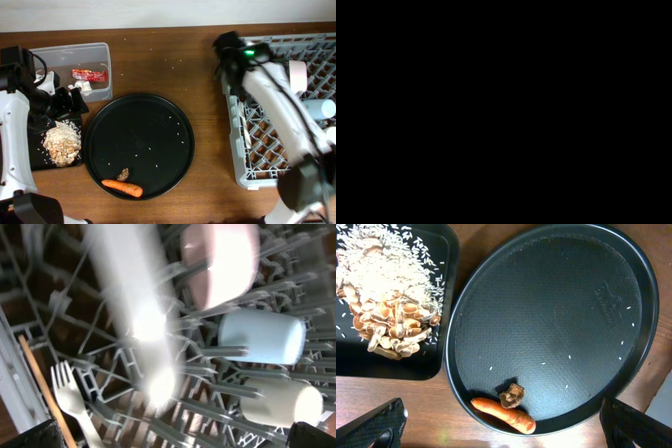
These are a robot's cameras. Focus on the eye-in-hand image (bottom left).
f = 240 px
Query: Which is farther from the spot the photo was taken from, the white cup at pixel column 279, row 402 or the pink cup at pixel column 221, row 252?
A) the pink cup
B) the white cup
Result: B)
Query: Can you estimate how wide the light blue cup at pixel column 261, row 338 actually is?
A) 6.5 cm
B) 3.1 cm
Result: A)
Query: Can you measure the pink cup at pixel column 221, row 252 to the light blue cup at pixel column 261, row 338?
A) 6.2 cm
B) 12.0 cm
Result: B)
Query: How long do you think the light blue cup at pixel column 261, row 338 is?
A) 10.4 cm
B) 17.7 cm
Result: A)
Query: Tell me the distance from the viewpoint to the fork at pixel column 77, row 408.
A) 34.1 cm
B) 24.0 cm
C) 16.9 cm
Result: B)
